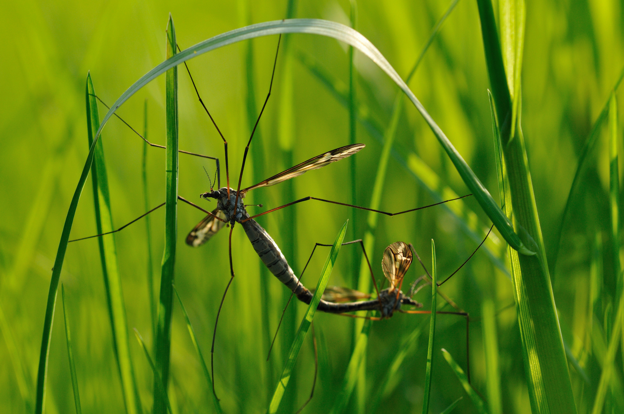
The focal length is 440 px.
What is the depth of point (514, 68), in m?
0.04
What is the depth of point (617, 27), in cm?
7.4
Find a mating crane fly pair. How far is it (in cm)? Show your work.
Location: (274, 253)
Endpoints: (118, 116), (464, 315)
Apparent size = √((464 - 118)² + (315 - 116)²) = 399 px
True size ≈ 5.8 cm
Distance from the camera = focal length × true size / apparent size = 440 × 5.8 / 399 = 6.4 cm
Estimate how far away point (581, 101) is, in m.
0.08
